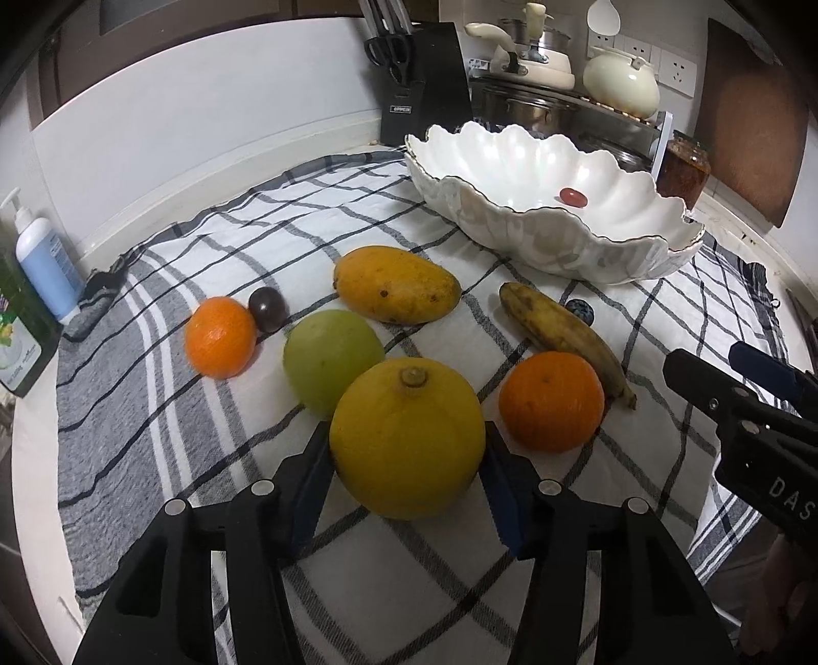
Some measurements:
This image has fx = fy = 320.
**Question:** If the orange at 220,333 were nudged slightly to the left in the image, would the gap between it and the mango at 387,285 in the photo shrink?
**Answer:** no

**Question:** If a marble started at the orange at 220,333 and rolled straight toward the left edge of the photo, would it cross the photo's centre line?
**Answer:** no

